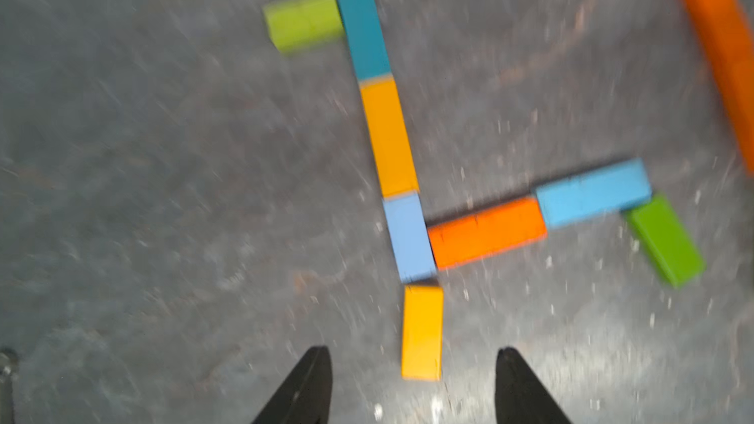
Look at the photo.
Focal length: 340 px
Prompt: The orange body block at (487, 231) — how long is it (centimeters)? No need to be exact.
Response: 9

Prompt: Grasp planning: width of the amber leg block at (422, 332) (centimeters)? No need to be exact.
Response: 3

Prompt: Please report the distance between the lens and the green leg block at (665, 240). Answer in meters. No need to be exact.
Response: 0.26

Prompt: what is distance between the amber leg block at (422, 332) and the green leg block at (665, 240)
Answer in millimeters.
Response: 197

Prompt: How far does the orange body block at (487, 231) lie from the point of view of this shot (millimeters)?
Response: 262

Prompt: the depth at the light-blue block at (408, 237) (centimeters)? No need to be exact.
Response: 26

